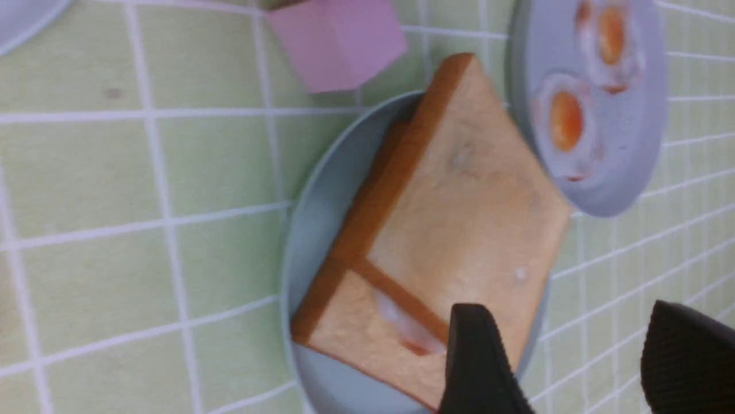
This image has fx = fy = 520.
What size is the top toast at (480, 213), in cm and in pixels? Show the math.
True size ≈ 9.9 cm
Endpoints: (414, 318), (525, 142)
Apparent size = √((525 − 414)² + (318 − 142)²) = 208 px
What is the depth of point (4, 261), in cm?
15.8
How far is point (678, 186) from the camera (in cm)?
46.7
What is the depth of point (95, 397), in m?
0.177
